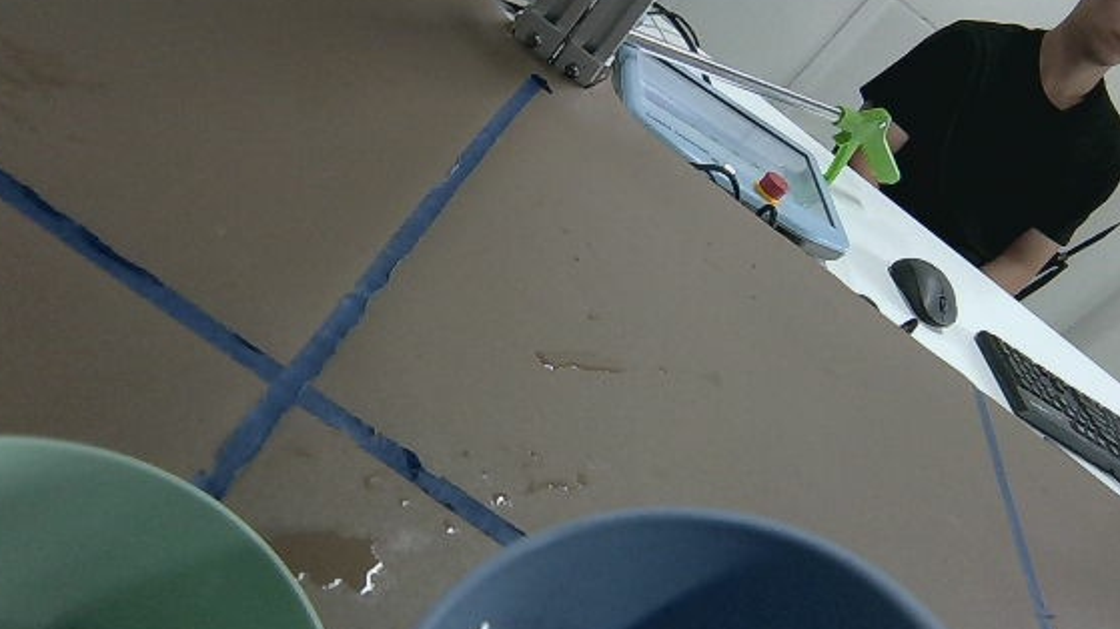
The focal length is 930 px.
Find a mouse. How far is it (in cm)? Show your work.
Location: (924, 287)
Endpoints: (907, 259), (948, 323)
Apparent size = √((948 - 907)² + (323 - 259)²) = 76 px
Physical size ≈ 8.9 cm
Depth = focal length · physical size / apparent size = 930 · 8.9 / 76 = 108.9 cm
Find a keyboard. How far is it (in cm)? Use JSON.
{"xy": [1044, 399], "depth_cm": 107.4}
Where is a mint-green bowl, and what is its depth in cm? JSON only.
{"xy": [113, 607], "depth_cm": 20.5}
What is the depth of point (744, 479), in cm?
42.4
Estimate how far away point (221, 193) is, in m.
0.34
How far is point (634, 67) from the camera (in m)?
0.97
